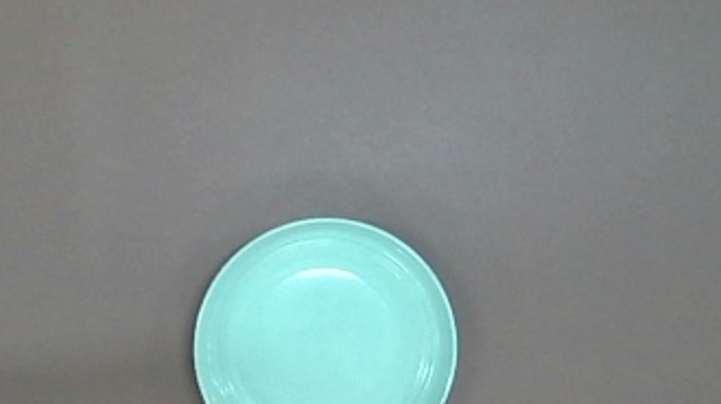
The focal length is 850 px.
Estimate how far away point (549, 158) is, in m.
0.65
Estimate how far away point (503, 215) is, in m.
0.65
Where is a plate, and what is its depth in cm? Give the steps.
Position in the image: (324, 324)
Endpoints: (195, 348), (455, 348)
Size in the image = 455 - 195 = 260 px
Real size ≈ 19.7 cm
Depth = focal length × real size / size in the image = 850 × 19.7 / 260 = 64.4 cm
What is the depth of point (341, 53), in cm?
64.0
